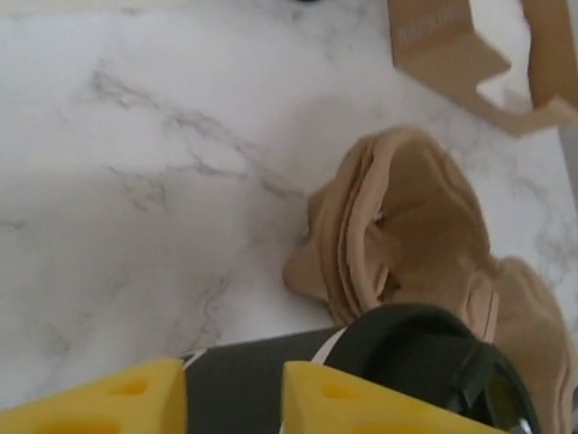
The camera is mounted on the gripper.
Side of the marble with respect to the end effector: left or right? left
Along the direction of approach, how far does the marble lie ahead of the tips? 10.0 cm
